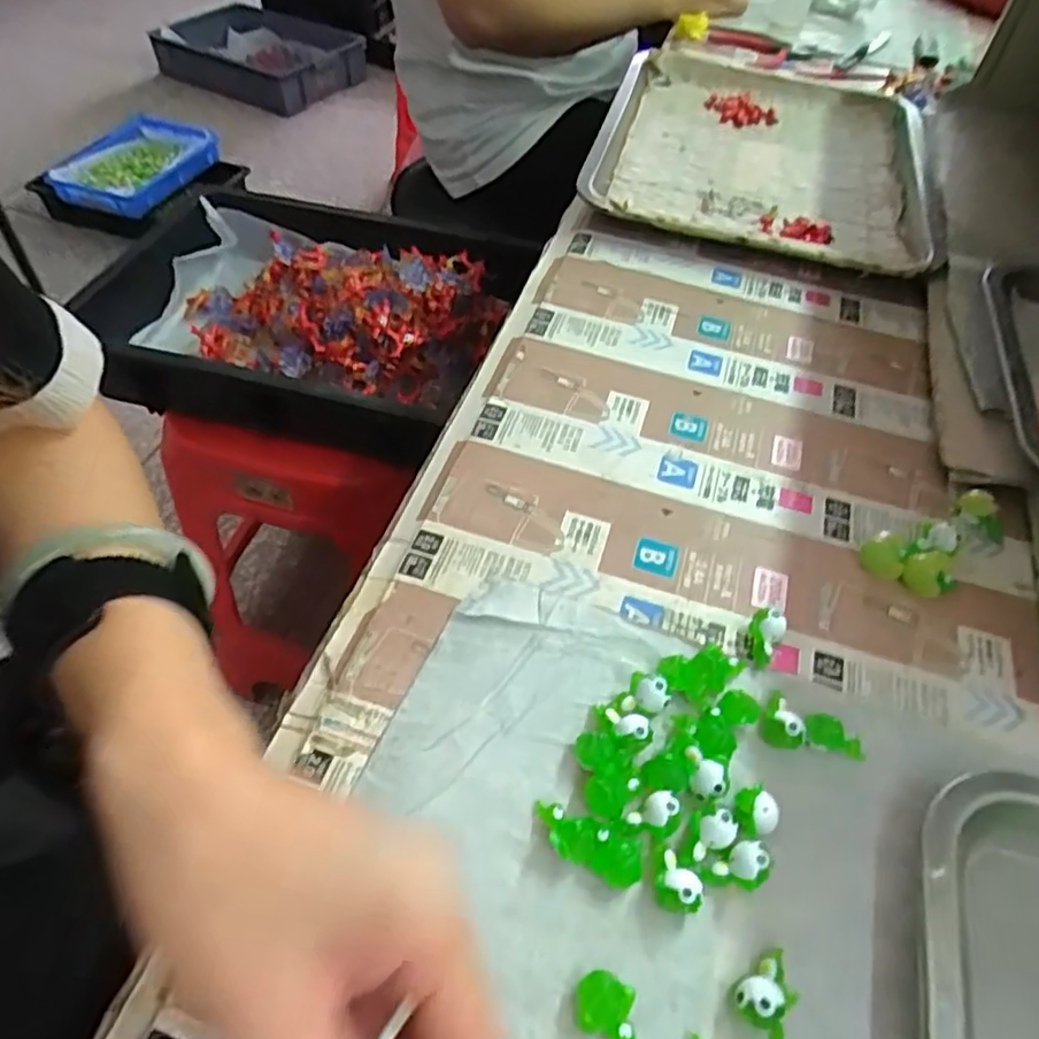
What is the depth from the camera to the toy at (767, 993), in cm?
23.4
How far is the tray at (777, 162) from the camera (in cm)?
58.0
